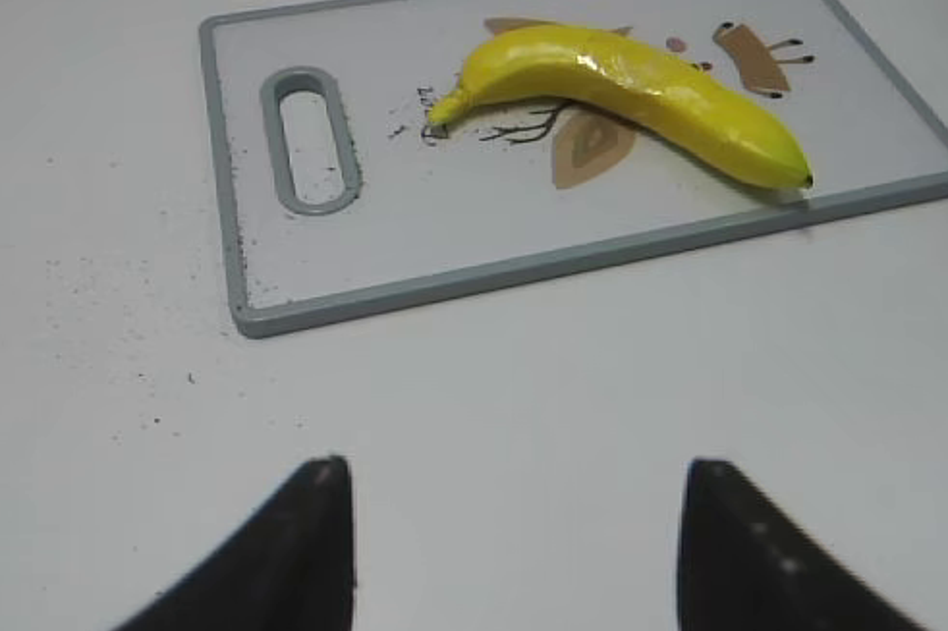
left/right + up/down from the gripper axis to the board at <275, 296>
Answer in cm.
10.5 centimetres to the left and 8.3 centimetres down

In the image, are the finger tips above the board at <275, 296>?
no

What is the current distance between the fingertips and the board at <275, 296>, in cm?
32.2 centimetres

